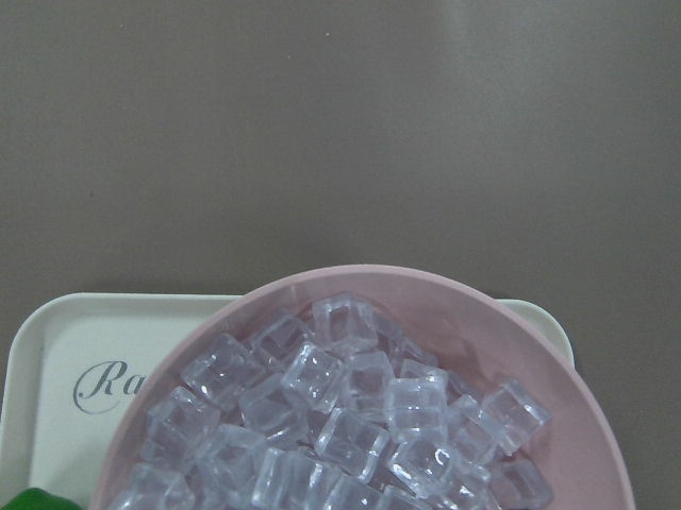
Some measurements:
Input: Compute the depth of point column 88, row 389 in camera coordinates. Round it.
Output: 27 centimeters.
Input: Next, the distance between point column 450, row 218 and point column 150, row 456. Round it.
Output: 21 centimeters.
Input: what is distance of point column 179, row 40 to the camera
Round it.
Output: 31 centimeters.
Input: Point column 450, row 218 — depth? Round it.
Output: 31 centimeters.
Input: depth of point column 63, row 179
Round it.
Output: 29 centimeters.
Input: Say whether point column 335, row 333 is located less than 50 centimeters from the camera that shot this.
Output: Yep.
